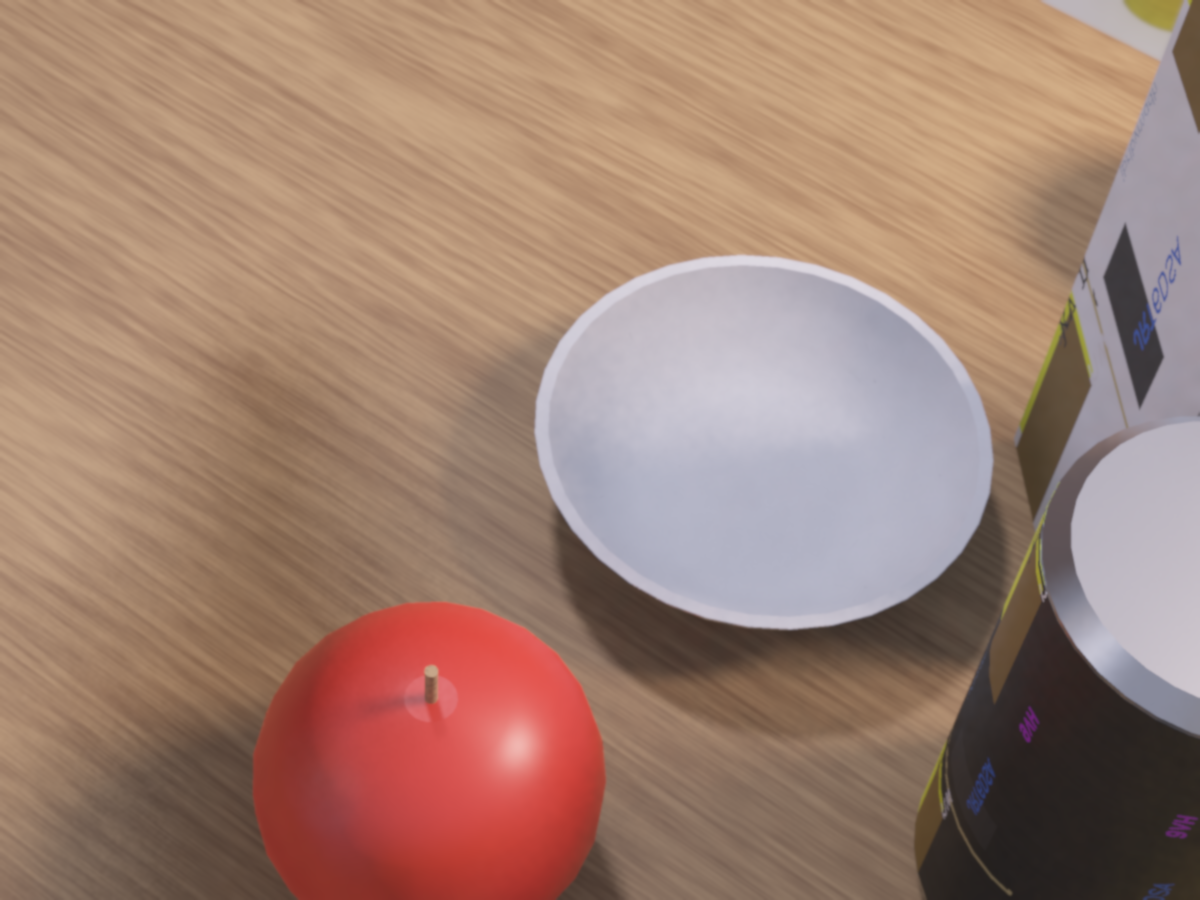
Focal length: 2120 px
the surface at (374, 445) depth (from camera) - 50.5 centimetres
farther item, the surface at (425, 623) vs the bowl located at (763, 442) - the bowl located at (763, 442)
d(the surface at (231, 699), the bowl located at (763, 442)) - 14.0 centimetres
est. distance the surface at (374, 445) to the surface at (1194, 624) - 22.1 centimetres
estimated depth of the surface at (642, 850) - 44.9 centimetres
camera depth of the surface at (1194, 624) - 34.6 centimetres
